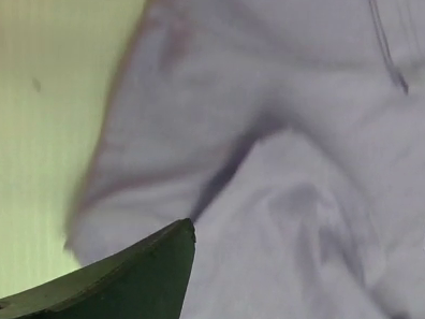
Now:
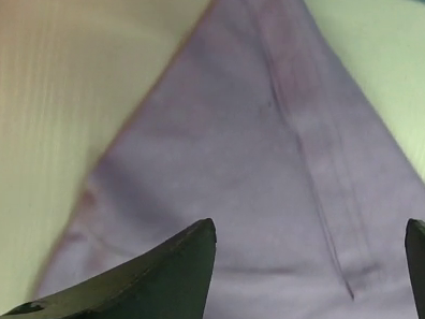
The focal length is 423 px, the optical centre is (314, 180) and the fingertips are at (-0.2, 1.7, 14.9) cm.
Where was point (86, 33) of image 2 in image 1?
out of view
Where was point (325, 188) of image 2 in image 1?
out of view
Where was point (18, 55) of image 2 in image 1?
out of view
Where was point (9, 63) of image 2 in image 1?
out of view
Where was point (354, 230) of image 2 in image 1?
[404, 26]
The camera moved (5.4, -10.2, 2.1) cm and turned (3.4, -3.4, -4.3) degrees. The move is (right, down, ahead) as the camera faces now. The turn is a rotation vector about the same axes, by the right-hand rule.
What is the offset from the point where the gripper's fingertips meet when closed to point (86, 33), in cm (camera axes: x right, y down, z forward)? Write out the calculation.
Same point in image 1: out of view, so can't triangulate
Depth by eye ≈ 18.3 cm
Right of the camera = (x - centre x) · depth / focal length = (86 - 314) · 18.3 / 423 = -9.9 cm
Down from the camera = (y - centre y) · depth / focal length = (33 - 180) · 18.3 / 423 = -6.4 cm
From the fingertips = (right, down, depth) - fingertips = (-9.9, -6.4, 18.3) - (-0.2, 1.7, 14.9) = (-9.7, -8.1, 3.4) cm
Is that point where the fingertips would close? no
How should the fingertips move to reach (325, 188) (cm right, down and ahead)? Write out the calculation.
Same point in image 1: out of view, so can't triangulate
Depth by eye ≈ 22.7 cm
Right of the camera = (x - centre x) · depth / focal length = (325 - 314) · 22.7 / 423 = 0.6 cm
Down from the camera = (y - centre y) · depth / focal length = (188 - 180) · 22.7 / 423 = 0.4 cm
From the fingertips = (right, down, depth) - fingertips = (0.6, 0.4, 22.7) - (-0.2, 1.7, 14.9) = (0.8, -1.3, 7.8) cm
Is that point where the fingertips would close? no
